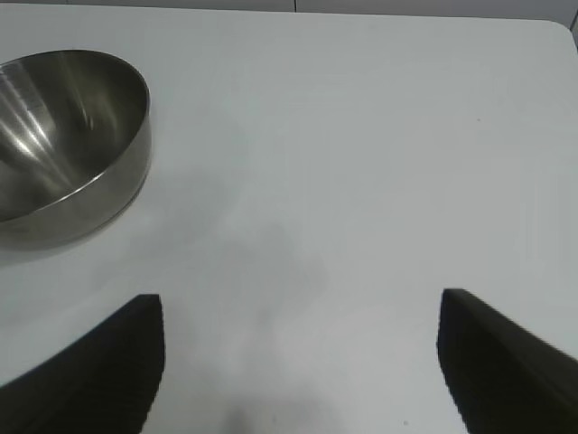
> Which of the spot at pixel (361, 322) and the spot at pixel (279, 62) is at the front, depth-wise? Return JSON.
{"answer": "spot at pixel (361, 322)"}
> Which of the spot at pixel (6, 150) and the spot at pixel (256, 289) is at the front, depth-wise? Return JSON.
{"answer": "spot at pixel (256, 289)"}
> Please report the distance between the lens and the spot at pixel (292, 118). Give it in centimeters. Round it. Return JSON.
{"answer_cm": 52}
